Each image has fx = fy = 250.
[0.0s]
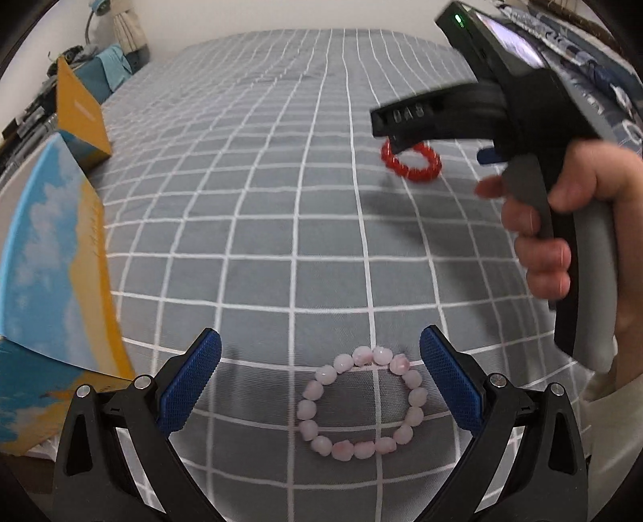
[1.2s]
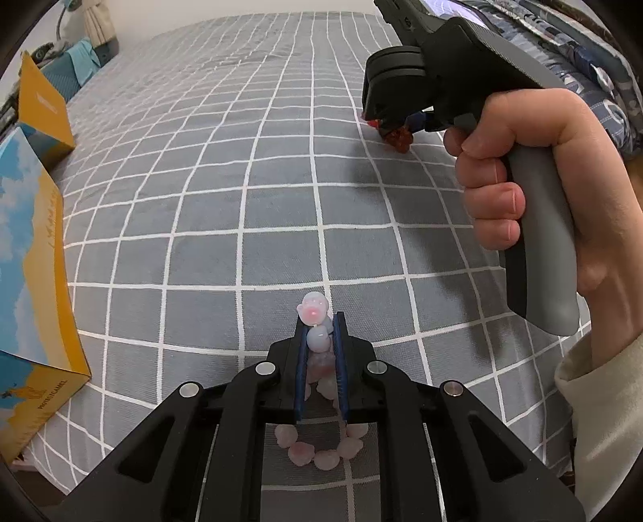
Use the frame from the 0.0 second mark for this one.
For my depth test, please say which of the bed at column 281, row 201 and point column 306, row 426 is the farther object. the bed at column 281, row 201
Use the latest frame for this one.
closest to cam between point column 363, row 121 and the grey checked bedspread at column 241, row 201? the grey checked bedspread at column 241, row 201
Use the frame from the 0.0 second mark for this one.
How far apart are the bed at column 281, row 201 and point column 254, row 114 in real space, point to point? 211 millimetres
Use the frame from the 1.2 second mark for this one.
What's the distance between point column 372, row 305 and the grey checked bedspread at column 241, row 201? 109 millimetres
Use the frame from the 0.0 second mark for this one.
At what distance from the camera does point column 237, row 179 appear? 218 millimetres
